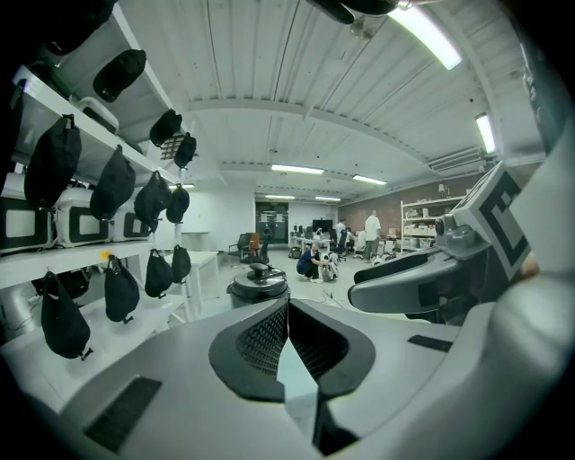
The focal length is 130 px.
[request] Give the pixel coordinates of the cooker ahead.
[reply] (260, 286)
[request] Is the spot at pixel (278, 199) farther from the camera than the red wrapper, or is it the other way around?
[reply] Not visible
